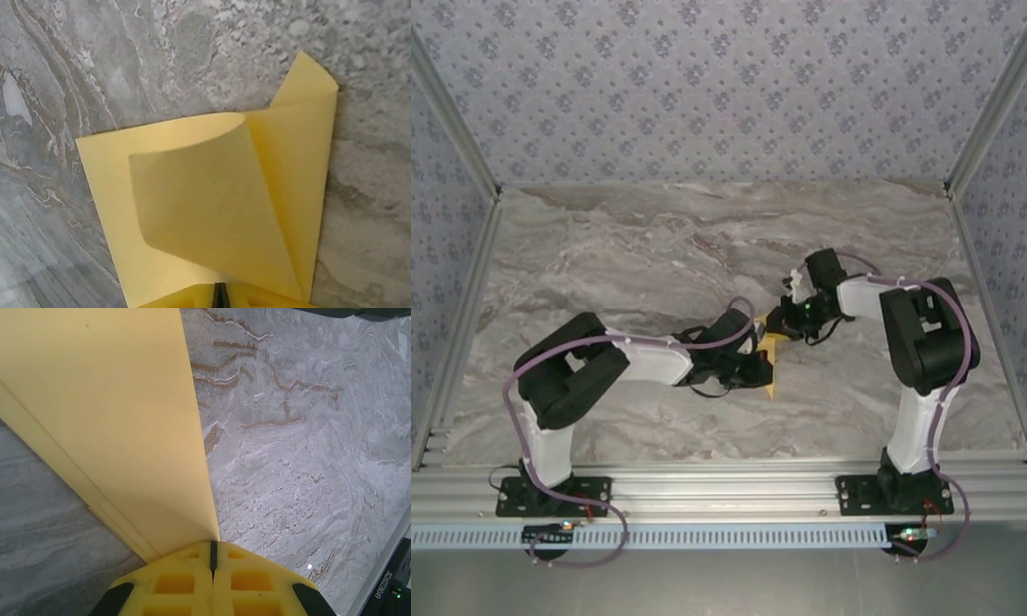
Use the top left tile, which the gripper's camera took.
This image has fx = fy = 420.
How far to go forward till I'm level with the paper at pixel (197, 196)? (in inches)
0.2
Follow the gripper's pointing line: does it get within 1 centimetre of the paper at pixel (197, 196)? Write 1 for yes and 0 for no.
0
